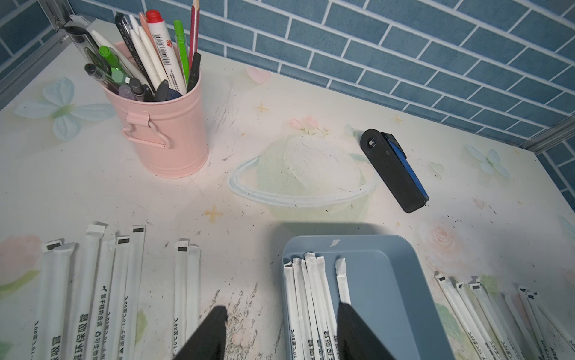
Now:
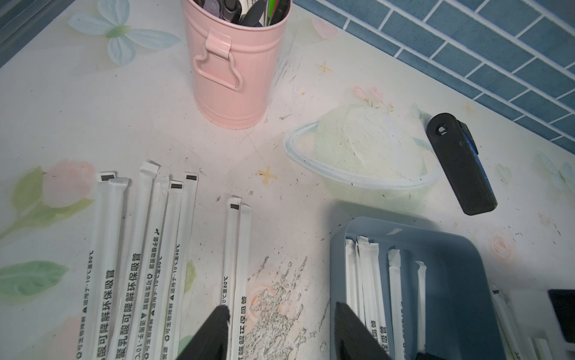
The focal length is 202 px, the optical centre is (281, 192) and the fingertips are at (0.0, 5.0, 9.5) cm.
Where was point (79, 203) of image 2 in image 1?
[25, 277]
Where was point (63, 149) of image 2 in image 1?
[9, 227]
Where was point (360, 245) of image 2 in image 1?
[307, 261]
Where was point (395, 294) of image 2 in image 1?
[345, 301]
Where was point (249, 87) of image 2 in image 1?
[179, 143]
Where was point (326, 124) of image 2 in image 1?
[267, 157]
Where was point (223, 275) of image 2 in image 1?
[173, 317]
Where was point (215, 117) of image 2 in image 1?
[158, 171]
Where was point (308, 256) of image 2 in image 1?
[258, 282]
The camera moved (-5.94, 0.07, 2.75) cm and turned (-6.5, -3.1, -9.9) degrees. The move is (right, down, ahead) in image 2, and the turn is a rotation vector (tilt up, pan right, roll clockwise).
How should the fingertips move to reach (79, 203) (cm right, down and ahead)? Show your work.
Same point in image 1: (25, 277)
Lens distortion: small
Corrected for the turn = (25, 277) rotated by (6.5, 3.1, 9.9) degrees = (50, 207)
Parallax in x = 50 - 79 = -29 px
Pixels from centre = 50 - 281 = -231 px
Depth = (focal length * move right - pixels from centre * move ahead) / parallax = (202 * (-5.94) - (-231) * 2.75) / (-29) = (-1199.88 - (-635.25)) / (-29) = -564.63 / (-29) = 19.5 cm
Right of the camera = (x - centre x) * depth / focal length = (79 - 281) * 19.5 / 202 = -19.5 cm
Down from the camera = (y - centre y) * depth / focal length = (203 - 192) * 19.5 / 202 = 1.1 cm
Offset = (right, down, depth) - fingertips = (-19.5, 1.1, 19.5) - (0.0, 5.0, 9.5) = (-19.5, -3.9, 10.0) cm
Would the fingertips close on that exact spot? no
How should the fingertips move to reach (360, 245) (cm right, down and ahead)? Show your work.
Same point in image 1: (307, 261)
Lens distortion: small
Corrected for the turn = (307, 261) rotated by (6.5, 3.1, 9.9) degrees = (307, 241)
Parallax in x = 307 - 360 = -53 px
Pixels from centre = 307 - 281 = 26 px
Depth = (focal length * move right - pixels from centre * move ahead) / parallax = (202 * (-5.94) - 26 * 2.75) / (-53) = (-1199.88 - 71.5) / (-53) = -1271.38 / (-53) = 24.0 cm
Right of the camera: about 9.5 cm
Down from the camera: about 6.0 cm
Offset = (right, down, depth) - fingertips = (9.5, 6.0, 24.0) - (0.0, 5.0, 9.5) = (9.5, 1.0, 14.5) cm
Would the fingertips close on that exact spot? no
